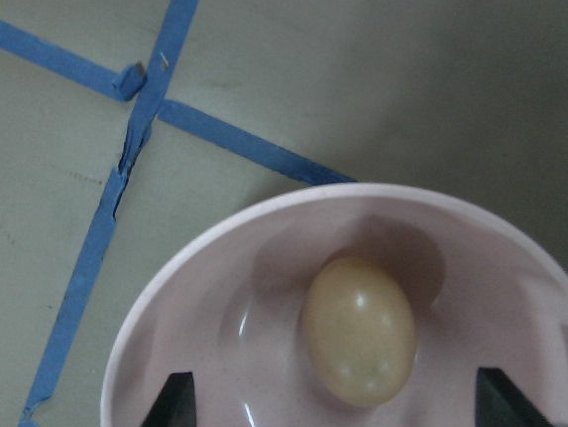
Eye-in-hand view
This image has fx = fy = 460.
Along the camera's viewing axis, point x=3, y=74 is 0.183 metres out.
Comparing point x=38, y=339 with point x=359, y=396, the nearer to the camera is point x=359, y=396.
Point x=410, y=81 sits 0.179 metres from the camera.
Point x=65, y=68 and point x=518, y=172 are 0.186 metres apart.
